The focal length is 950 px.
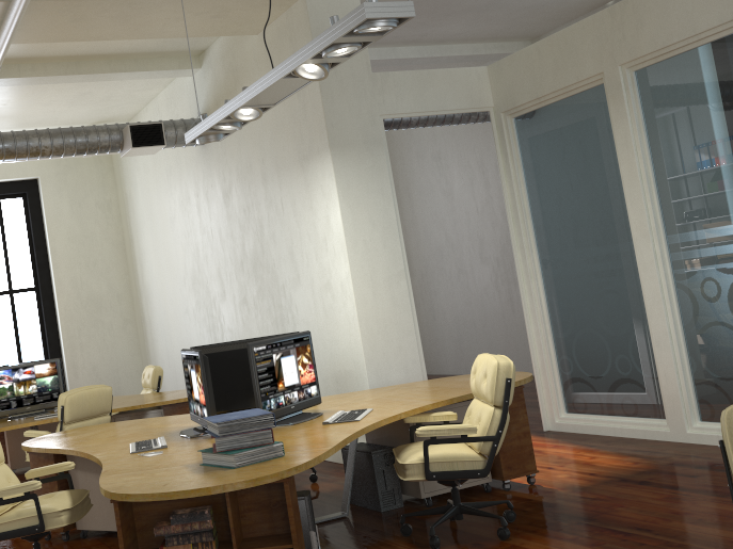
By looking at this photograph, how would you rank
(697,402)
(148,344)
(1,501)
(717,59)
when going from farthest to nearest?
(148,344), (697,402), (717,59), (1,501)

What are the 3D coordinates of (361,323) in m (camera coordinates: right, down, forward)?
(-0.06, 0.42, 8.17)

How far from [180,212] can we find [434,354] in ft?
18.7

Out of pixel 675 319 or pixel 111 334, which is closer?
pixel 675 319

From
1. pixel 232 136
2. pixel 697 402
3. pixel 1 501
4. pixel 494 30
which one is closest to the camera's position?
pixel 1 501

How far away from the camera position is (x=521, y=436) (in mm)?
6835

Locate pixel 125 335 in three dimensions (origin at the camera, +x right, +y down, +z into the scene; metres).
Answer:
(-3.66, 0.93, 14.06)

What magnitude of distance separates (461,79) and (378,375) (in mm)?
2869

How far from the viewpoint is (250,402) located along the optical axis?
6.63 meters

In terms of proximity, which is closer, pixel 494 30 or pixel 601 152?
pixel 601 152

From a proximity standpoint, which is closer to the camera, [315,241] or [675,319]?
[675,319]

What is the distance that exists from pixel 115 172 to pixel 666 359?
29.9ft

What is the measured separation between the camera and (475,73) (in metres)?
9.01

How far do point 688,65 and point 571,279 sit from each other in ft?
7.04

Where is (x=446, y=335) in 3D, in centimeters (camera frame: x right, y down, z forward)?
(123, 96, 1545)

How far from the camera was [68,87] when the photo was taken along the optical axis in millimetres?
10827

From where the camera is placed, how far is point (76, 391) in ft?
27.5

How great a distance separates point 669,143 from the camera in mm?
7525

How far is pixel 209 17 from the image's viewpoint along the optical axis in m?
8.31

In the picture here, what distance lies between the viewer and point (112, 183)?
14.2 meters

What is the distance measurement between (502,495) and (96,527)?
2879 mm

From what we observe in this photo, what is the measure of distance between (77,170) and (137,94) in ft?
8.97

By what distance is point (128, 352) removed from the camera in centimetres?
1407
